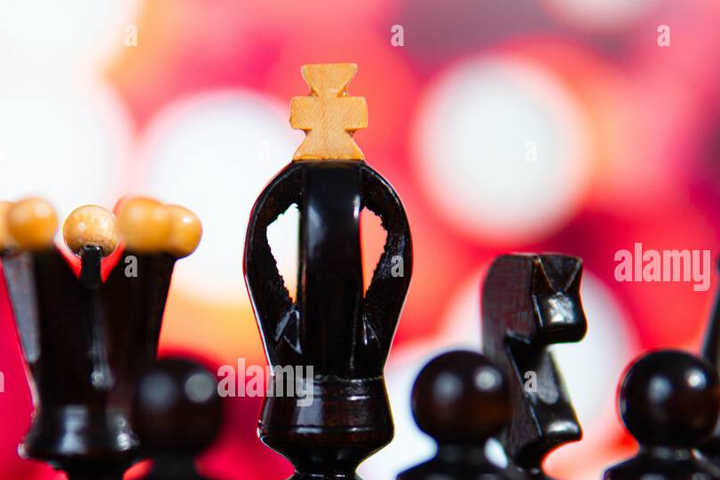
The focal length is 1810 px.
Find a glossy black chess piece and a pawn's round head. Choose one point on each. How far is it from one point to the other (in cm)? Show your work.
Glossy black chess piece: at (326, 357), depth: about 29.5 cm
Pawn's round head: at (461, 398), depth: about 26.5 cm
Difference in the image plane: about 2.0 cm
Depth difference = 29.5 - 26.5 = 3.0 cm
Straight-line distance = sqrt(difference in the image plane^2 + depth difference^2) = sqrt(2.0^2 + 3.0^2) = 3.6 cm
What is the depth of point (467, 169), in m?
0.40
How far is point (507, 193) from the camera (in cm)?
39.8
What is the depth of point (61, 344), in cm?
28.3
